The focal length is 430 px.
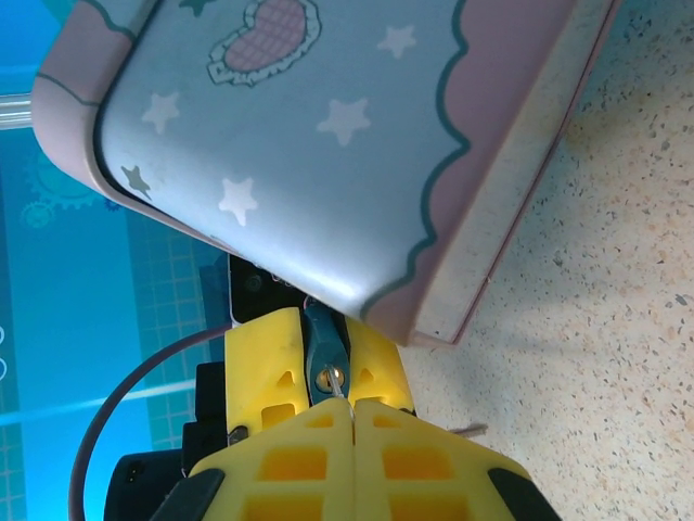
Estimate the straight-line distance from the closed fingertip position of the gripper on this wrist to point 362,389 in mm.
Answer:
36

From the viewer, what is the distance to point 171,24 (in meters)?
0.07

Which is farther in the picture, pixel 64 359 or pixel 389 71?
pixel 64 359

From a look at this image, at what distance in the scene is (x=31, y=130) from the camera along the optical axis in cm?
72.3

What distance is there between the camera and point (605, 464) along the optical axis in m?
0.21

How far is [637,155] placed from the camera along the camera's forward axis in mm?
169

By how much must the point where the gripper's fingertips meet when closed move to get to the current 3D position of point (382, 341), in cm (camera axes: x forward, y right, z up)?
(4.0, 0.9, 1.1)

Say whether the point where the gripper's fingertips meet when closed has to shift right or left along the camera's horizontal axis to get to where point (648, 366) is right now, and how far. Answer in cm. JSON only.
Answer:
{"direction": "right", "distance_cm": 12.6}

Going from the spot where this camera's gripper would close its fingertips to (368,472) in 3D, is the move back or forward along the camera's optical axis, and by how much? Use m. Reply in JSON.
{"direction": "back", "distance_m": 0.030}

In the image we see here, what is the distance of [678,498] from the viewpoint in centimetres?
17.4

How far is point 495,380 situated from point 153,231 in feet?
2.03

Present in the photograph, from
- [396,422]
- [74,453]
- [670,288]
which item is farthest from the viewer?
[74,453]

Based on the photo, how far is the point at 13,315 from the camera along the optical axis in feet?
2.23

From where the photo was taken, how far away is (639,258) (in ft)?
0.57

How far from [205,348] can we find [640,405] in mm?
647

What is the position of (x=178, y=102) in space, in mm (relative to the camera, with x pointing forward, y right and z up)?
(63, -26, 24)

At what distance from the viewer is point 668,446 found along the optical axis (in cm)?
17.4

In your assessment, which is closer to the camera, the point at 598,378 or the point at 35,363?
the point at 598,378

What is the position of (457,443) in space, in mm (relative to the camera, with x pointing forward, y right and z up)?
(71, 18, -30)

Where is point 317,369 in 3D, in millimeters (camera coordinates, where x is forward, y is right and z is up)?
(116, -9, -29)

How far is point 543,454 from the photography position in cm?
27.1

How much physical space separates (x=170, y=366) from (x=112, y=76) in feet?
2.33

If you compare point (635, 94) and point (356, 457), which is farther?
point (635, 94)

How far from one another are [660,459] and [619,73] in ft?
0.53

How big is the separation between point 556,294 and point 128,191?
22.3 centimetres

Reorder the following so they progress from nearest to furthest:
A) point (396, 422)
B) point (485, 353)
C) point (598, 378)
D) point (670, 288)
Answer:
point (396, 422)
point (670, 288)
point (598, 378)
point (485, 353)
